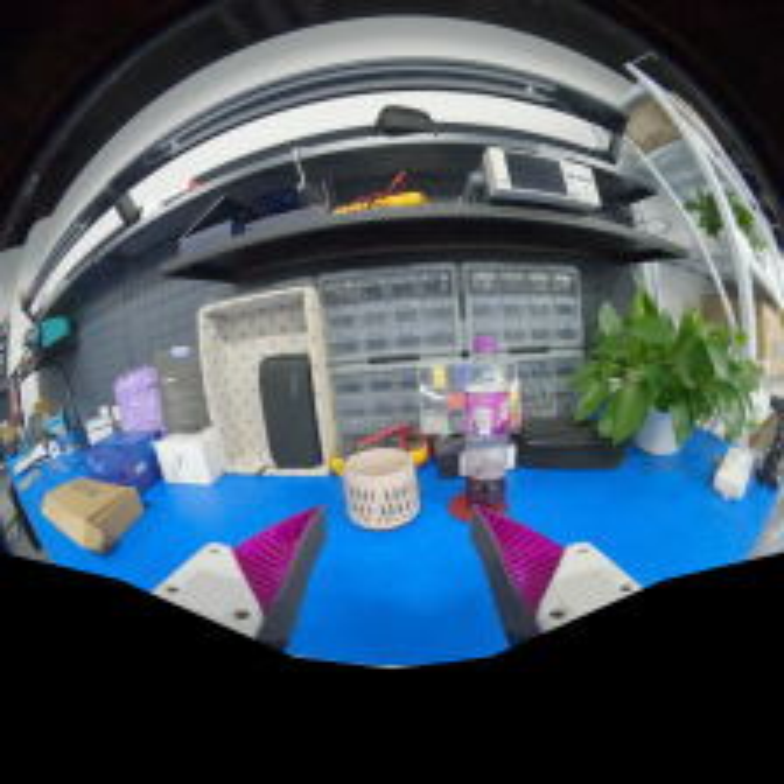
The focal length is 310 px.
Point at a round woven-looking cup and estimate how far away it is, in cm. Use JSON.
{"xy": [383, 491], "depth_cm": 35.8}
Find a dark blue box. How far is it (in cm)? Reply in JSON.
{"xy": [138, 460], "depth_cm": 45.9}
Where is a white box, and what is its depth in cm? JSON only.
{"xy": [183, 460], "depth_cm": 50.7}
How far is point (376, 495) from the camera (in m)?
0.358
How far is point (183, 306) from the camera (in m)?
0.757
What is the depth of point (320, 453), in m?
0.565
